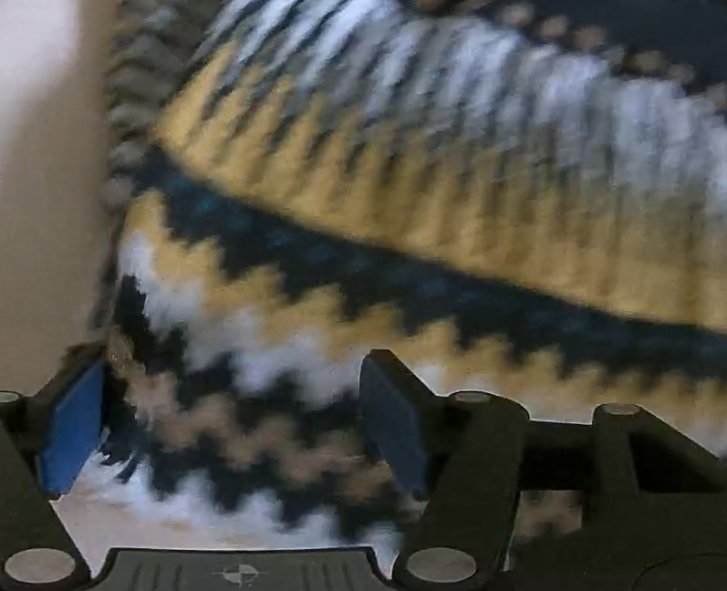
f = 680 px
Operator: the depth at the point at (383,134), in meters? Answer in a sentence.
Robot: The point at (383,134) is at a depth of 0.206 m.
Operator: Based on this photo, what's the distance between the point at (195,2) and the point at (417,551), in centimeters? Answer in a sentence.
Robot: The Euclidean distance from the point at (195,2) to the point at (417,551) measures 18.9 cm.
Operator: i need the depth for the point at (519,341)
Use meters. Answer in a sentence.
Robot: The point at (519,341) appears at a camera distance of 0.198 m.
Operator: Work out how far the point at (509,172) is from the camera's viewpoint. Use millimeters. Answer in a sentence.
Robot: The camera sees the point at (509,172) at a depth of 215 mm.
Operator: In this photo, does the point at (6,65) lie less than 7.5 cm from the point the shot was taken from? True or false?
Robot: false
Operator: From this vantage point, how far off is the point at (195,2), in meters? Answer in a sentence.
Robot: In camera coordinates, the point at (195,2) has a depth of 0.201 m.
